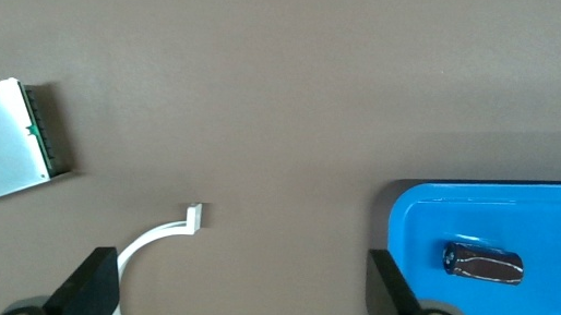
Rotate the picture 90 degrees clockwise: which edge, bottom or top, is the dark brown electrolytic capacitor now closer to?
bottom
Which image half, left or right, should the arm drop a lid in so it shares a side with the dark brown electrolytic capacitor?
right
